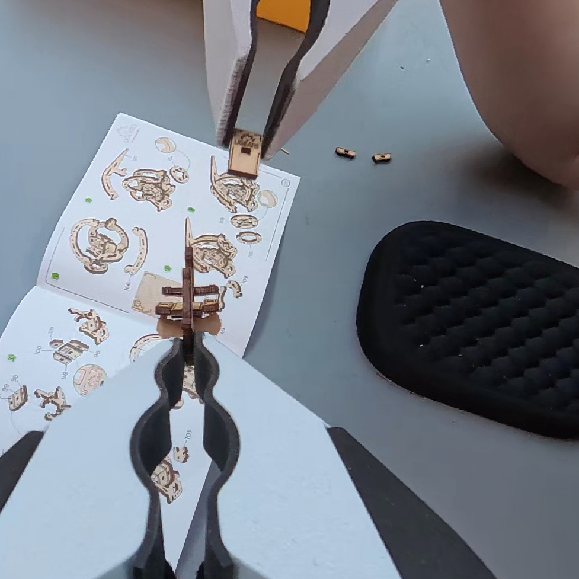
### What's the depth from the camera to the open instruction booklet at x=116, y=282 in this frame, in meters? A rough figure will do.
0.30 m

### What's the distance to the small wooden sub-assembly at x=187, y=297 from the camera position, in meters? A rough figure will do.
0.15 m

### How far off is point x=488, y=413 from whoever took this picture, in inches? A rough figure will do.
13 in

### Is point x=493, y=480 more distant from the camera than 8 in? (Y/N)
Y

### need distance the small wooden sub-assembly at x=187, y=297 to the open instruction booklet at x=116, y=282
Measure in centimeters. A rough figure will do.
17 cm

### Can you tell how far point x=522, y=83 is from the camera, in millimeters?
369 mm

